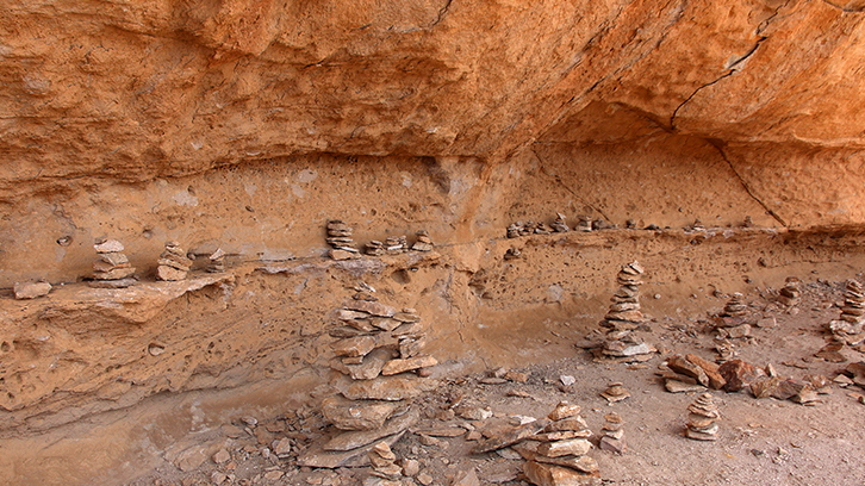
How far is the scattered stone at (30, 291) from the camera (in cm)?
375.8
